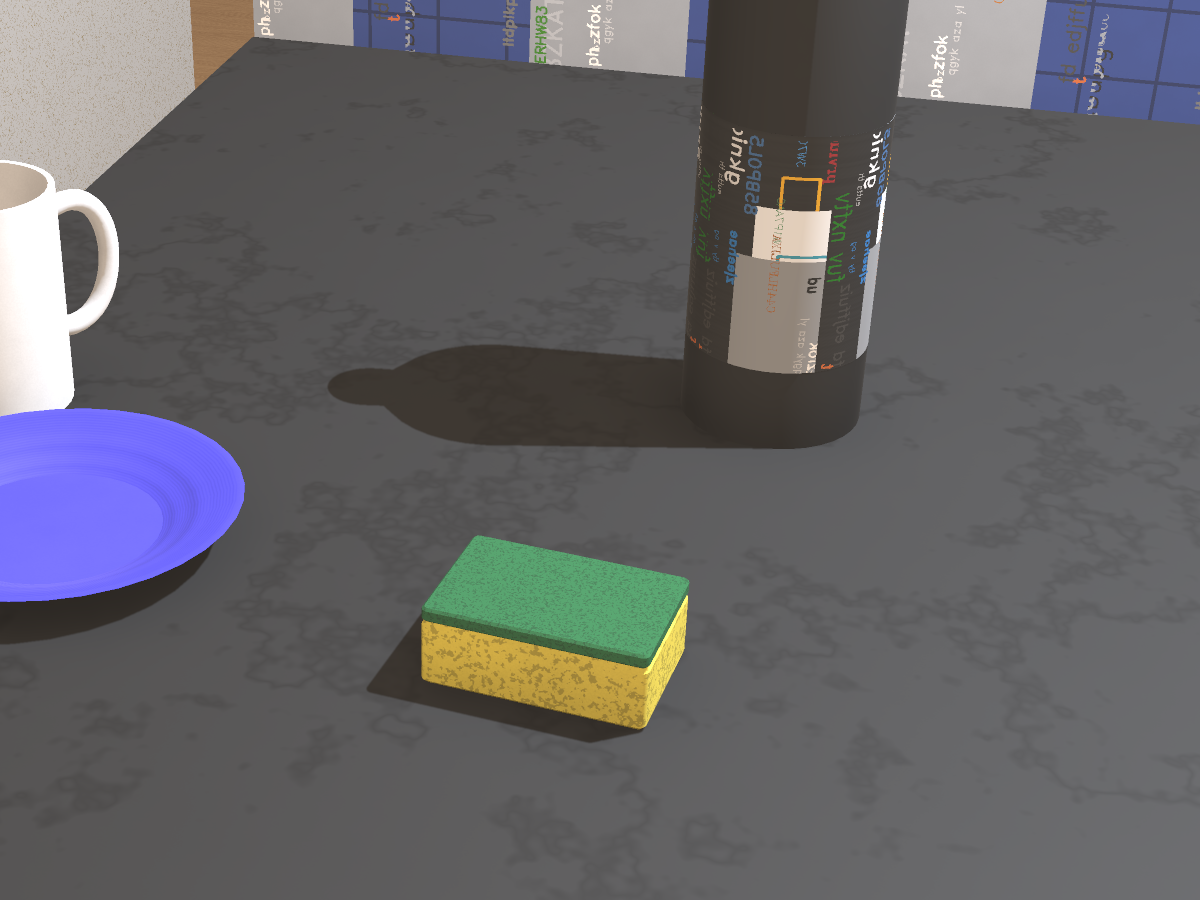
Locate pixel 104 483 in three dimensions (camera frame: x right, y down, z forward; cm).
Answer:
(-21.8, 1.5, 87.2)

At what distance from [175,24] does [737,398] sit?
0.700 meters

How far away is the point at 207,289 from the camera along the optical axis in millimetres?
1066

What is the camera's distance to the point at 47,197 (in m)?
0.892

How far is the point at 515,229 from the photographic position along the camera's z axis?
1.158 metres

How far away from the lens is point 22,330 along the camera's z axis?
90.2 cm

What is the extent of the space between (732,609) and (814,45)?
24.2 centimetres

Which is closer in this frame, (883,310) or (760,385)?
(760,385)

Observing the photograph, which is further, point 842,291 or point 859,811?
point 842,291

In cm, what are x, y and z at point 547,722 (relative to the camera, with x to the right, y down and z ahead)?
(-2.0, 10.2, 73.9)

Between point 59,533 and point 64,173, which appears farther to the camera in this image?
point 64,173

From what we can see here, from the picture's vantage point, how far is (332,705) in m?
0.743

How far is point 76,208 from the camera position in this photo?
36.88 inches

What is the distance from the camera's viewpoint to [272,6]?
4.886 ft

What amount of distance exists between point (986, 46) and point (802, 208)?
599 millimetres

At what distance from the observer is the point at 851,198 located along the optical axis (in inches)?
34.71

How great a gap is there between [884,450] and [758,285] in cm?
10.6
